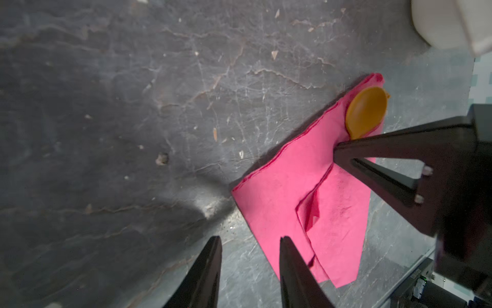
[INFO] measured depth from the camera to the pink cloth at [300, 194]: 14.2 cm
